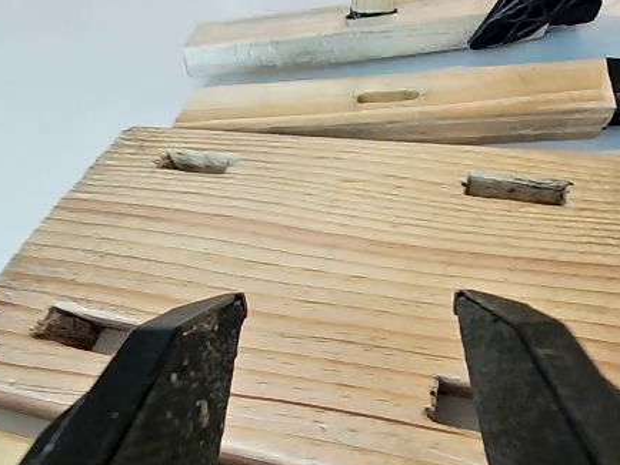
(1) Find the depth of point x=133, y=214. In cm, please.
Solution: 19.2cm
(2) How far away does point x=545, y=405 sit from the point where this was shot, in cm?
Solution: 5.8cm
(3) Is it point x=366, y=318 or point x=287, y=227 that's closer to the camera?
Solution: point x=366, y=318
